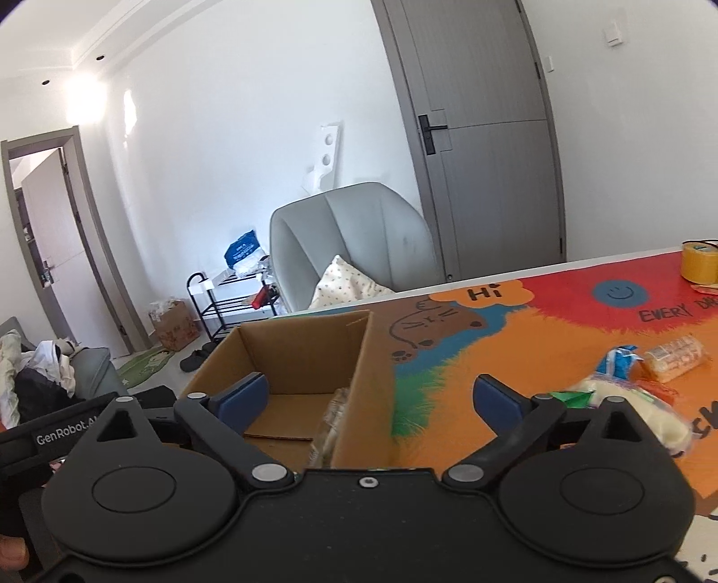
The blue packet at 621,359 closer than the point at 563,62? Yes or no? Yes
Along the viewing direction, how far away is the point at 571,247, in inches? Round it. 66 inches
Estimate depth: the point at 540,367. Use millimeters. 310 millimeters
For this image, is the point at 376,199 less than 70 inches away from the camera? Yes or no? Yes
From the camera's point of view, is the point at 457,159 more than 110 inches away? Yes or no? No
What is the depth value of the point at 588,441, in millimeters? 61 millimeters
